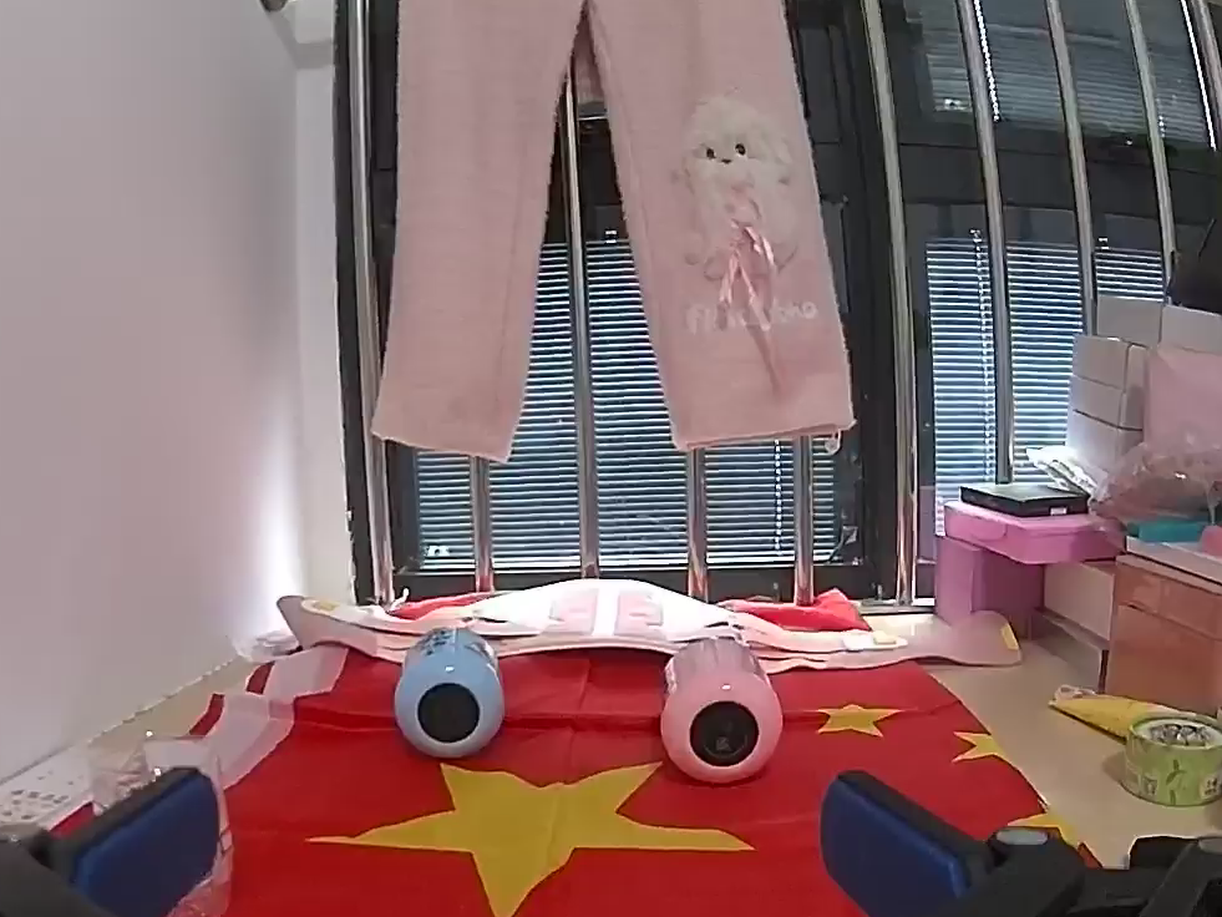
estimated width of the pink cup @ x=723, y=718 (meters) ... 0.077
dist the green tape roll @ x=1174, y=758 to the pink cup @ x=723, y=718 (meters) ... 0.304
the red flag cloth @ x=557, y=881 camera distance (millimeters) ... 470
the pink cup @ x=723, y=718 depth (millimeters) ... 583
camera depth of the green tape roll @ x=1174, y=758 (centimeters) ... 47.3
